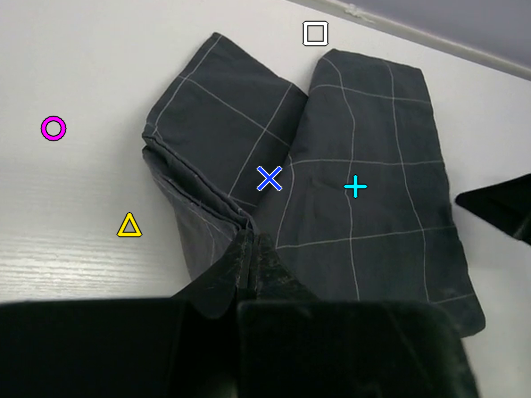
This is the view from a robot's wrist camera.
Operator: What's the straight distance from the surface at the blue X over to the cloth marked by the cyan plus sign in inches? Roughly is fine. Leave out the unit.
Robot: 4
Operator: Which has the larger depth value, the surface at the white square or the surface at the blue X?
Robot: surface at the white square
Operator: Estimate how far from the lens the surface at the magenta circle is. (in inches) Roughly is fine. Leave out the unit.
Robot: 12
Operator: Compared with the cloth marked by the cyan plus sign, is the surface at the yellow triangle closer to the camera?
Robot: yes
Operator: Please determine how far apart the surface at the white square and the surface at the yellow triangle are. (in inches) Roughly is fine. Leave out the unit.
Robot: 13
